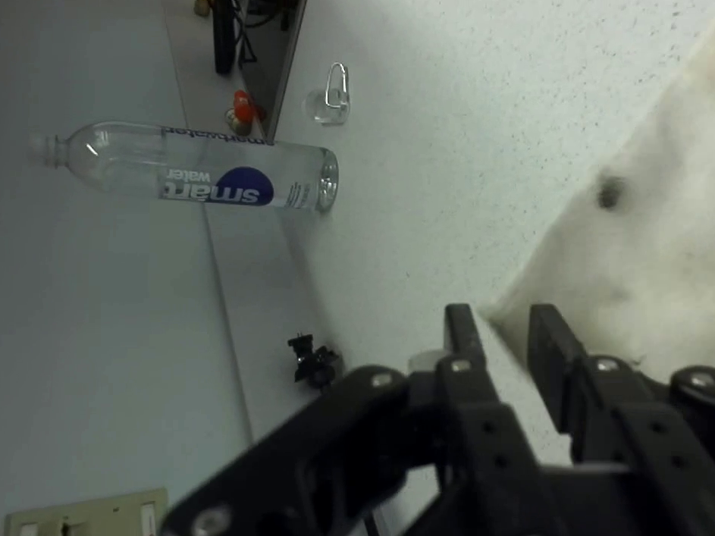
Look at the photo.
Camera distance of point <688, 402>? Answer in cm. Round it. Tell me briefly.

Seen from the camera, point <688, 402> lies at a depth of 11 cm.

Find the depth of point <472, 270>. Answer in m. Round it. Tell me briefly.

Looking through the camera, point <472, 270> is about 0.40 m away.

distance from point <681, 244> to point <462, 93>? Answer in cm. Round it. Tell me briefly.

The straight-line distance between point <681, 244> and point <462, 93> is 22 cm.

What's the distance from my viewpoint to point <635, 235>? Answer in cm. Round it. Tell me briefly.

From the viewpoint of this photo, point <635, 235> is 27 cm away.

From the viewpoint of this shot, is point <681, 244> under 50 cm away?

Yes

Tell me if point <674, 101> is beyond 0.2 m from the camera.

Yes

